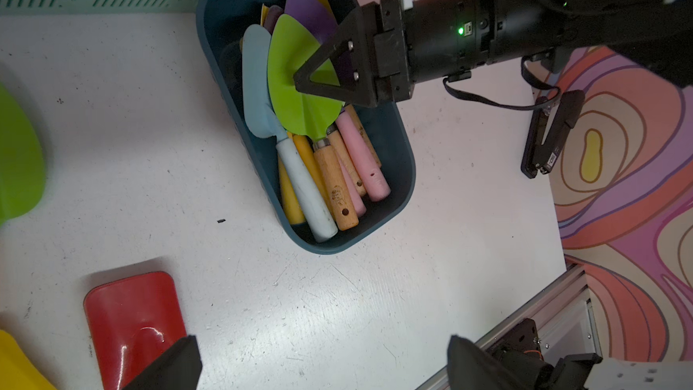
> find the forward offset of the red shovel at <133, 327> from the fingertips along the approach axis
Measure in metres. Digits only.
0.095
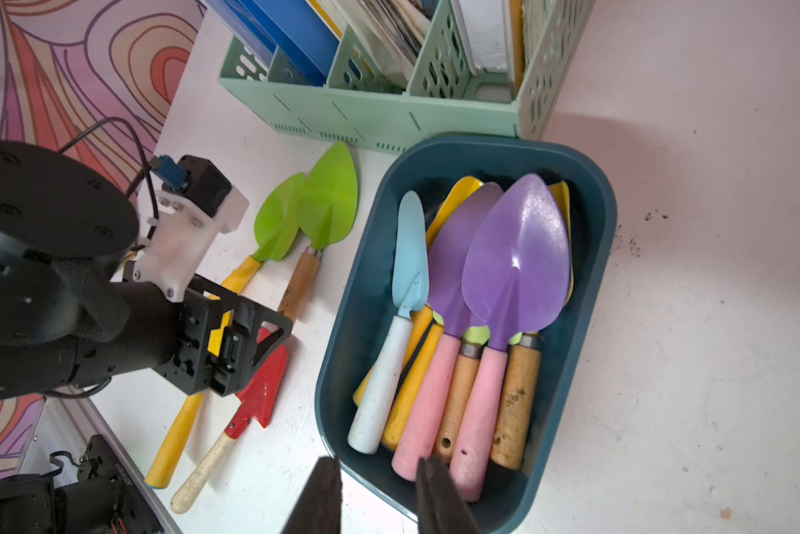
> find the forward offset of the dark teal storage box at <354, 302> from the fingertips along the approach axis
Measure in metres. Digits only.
0.178
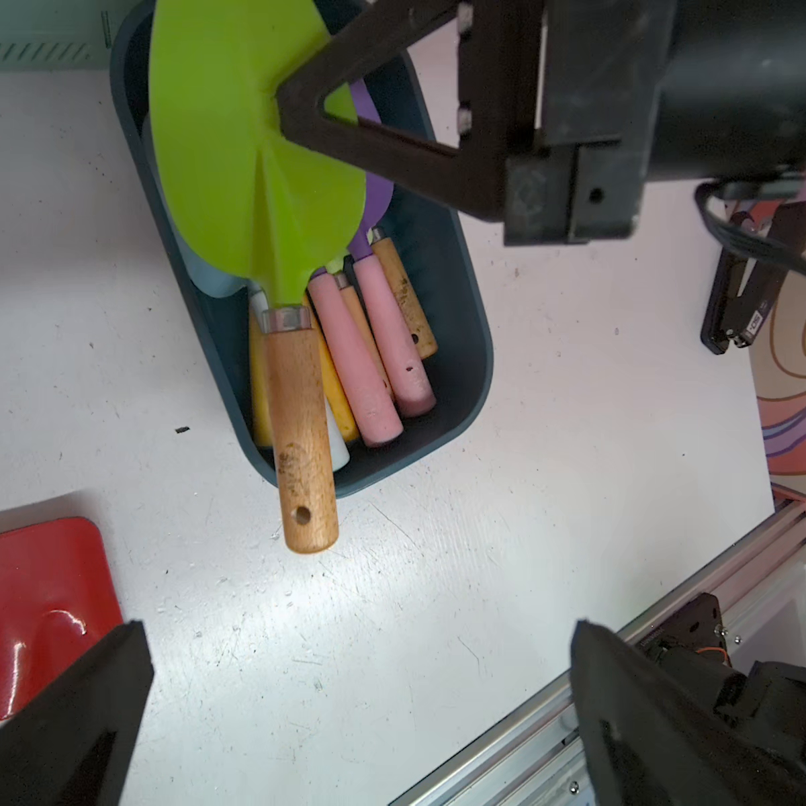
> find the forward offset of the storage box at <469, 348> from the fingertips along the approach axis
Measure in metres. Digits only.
0.207
